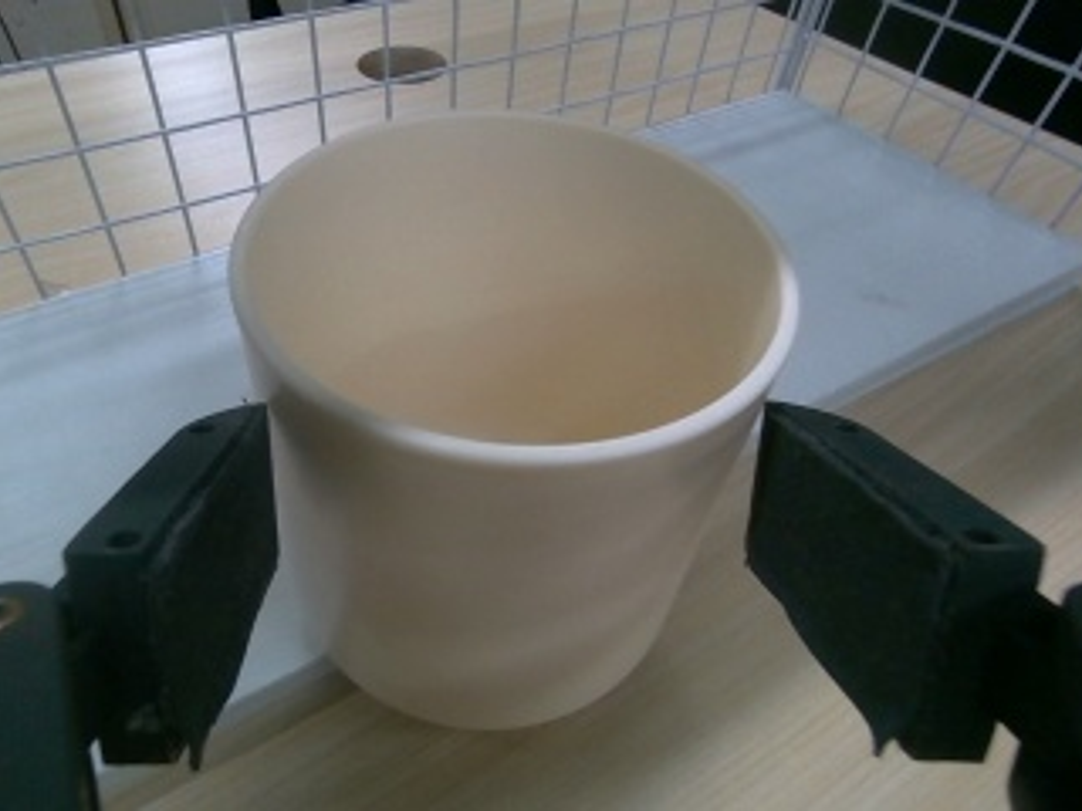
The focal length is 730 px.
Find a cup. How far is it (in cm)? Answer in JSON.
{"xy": [515, 288], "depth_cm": 17.4}
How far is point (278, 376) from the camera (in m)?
0.089
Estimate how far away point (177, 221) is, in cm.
28.7
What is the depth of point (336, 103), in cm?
36.4
